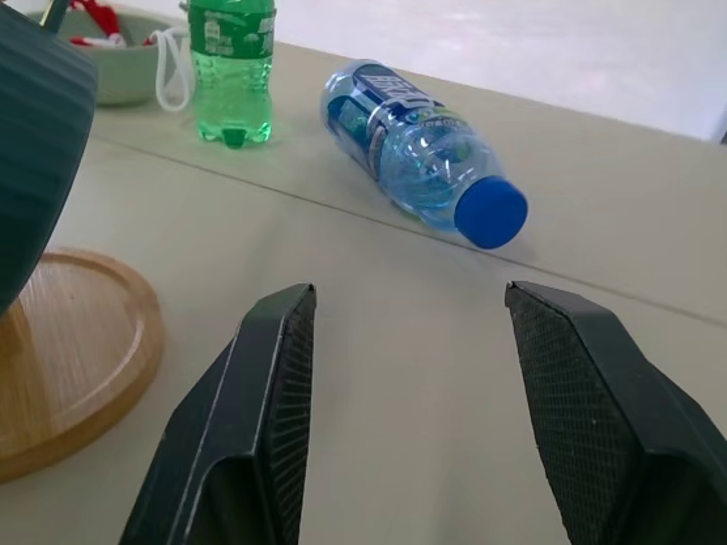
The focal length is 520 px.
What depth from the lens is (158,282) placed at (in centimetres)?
27.3

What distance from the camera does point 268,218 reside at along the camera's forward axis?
350mm

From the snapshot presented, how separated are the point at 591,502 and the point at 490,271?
0.856ft

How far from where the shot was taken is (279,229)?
1.117ft

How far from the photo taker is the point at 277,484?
0.062 m

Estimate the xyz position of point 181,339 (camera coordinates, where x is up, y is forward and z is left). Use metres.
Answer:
(-0.031, 0.240, 0.085)

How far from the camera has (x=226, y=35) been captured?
37.4 centimetres

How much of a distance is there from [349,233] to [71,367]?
19.0 centimetres

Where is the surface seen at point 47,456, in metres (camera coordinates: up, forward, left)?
(-0.064, 0.176, 0.110)

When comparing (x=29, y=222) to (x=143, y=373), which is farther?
(x=143, y=373)

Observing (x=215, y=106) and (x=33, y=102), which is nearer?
(x=33, y=102)

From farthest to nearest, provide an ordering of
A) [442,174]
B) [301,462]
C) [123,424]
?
[442,174] > [123,424] > [301,462]

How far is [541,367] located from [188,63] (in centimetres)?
44.5

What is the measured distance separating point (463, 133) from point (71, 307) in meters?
0.237

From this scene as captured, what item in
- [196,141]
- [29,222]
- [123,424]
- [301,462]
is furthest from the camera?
[196,141]

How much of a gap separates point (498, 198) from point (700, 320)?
13.9 cm

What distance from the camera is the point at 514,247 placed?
1.120ft

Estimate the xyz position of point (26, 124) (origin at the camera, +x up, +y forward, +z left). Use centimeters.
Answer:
(3.6, 12.4, 8.2)

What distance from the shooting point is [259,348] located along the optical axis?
0.232 feet

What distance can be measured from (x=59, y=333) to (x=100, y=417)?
0.172 ft

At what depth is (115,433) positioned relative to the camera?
7.56 inches

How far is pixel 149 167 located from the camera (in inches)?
14.98

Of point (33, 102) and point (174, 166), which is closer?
point (33, 102)
